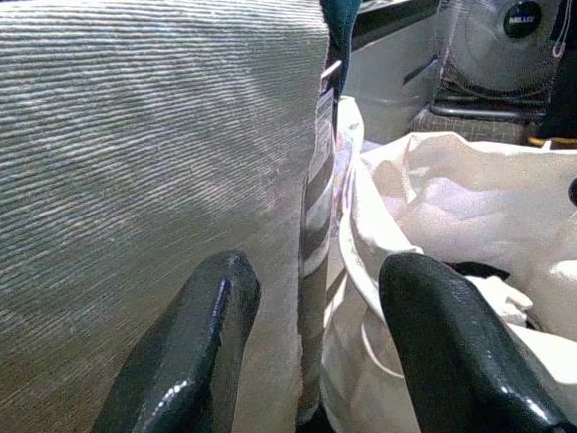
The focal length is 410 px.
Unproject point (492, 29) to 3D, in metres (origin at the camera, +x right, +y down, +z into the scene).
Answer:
(0.589, -0.538, 1.176)

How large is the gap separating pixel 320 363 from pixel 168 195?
45.6 cm

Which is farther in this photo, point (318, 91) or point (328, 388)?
point (328, 388)

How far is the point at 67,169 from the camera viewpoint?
10.3cm

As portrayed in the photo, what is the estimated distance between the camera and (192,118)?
141 mm

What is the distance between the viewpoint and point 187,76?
13.6 cm

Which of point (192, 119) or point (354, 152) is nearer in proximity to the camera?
point (192, 119)

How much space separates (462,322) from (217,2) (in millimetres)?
139

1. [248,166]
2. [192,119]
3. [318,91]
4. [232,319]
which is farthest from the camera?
[318,91]

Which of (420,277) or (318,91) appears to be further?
(318,91)

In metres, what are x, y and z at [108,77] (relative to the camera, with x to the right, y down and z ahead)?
(-0.050, -0.038, 0.111)

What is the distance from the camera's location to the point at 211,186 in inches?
6.15

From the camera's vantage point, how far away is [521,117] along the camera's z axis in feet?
3.990

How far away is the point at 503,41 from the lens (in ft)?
3.857

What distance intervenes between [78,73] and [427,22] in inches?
48.82

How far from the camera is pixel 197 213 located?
0.152m

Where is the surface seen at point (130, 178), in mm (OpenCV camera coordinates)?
(-48, -11, 121)

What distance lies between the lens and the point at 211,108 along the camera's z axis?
14.9 centimetres

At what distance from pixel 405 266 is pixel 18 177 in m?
0.092

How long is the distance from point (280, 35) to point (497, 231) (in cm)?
55.2

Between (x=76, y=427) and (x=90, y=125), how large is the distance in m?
0.094

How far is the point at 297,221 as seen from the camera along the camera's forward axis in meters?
0.251

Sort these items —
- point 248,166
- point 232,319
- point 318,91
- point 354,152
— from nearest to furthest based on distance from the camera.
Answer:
point 232,319, point 248,166, point 318,91, point 354,152
